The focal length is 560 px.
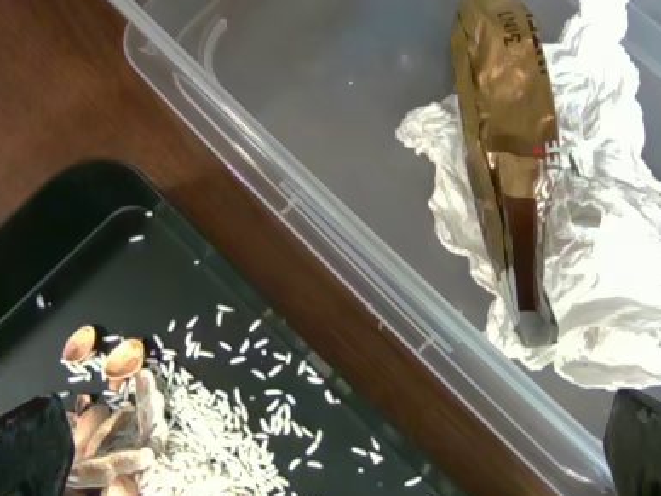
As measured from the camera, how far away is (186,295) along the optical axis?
24.7 centimetres

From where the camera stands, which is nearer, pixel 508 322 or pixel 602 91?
pixel 508 322

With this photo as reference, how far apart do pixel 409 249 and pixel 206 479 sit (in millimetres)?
128

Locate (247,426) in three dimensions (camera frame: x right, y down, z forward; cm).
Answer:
(-3.5, 7.5, 23.6)

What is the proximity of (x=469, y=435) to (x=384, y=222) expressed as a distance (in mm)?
99

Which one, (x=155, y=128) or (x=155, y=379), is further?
(x=155, y=128)

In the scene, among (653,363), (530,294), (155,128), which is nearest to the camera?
(530,294)

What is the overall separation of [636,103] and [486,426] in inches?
6.22

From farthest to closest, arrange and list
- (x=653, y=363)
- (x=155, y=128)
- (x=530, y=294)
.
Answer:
(x=155, y=128) > (x=653, y=363) > (x=530, y=294)

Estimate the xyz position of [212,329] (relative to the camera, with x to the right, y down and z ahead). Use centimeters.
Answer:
(-5.1, 3.5, 24.4)

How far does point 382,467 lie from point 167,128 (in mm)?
181

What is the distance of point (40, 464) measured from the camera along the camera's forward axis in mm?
88

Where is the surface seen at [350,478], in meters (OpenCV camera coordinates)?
(0.008, 0.095, 0.233)

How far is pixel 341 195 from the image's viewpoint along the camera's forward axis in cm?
25.3

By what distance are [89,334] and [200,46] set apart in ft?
0.472

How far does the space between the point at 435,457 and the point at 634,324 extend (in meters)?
0.098

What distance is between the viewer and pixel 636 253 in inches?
8.32

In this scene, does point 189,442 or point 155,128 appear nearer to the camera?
point 189,442

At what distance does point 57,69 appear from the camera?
0.271 m

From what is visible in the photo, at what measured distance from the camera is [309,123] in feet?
0.852

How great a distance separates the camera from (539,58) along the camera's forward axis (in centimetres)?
21.9

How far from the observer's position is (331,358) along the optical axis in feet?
0.798

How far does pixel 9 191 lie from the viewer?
26.0 cm
